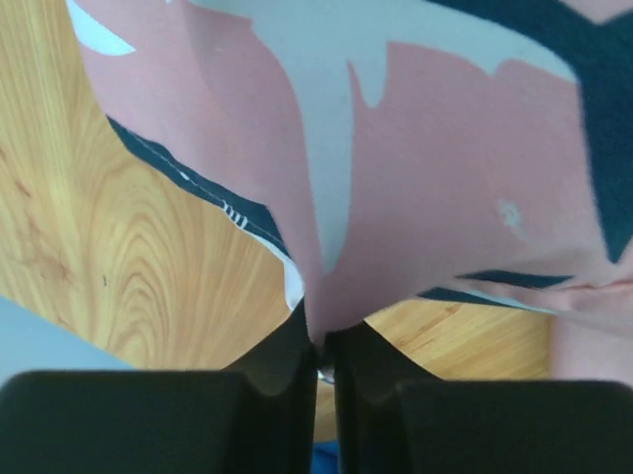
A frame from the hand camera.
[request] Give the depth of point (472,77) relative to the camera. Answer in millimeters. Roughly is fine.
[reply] 92 millimetres.
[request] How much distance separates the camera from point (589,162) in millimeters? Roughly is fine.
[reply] 92 millimetres.
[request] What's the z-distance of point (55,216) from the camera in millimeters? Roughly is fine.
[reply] 211 millimetres.
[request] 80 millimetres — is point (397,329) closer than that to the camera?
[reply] Nope.
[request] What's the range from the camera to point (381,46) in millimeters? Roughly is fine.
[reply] 94 millimetres.
